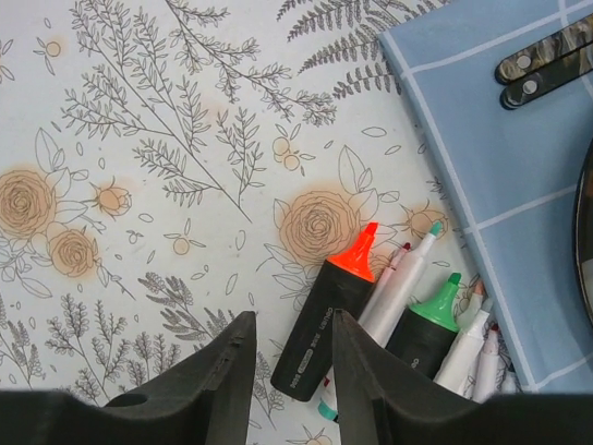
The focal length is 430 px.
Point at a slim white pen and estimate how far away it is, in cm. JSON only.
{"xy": [451, 376], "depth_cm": 21.0}
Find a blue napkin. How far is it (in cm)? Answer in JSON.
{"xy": [509, 164], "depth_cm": 21.1}
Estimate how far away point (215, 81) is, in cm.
22.9
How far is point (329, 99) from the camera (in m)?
0.224
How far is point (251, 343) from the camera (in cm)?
12.8
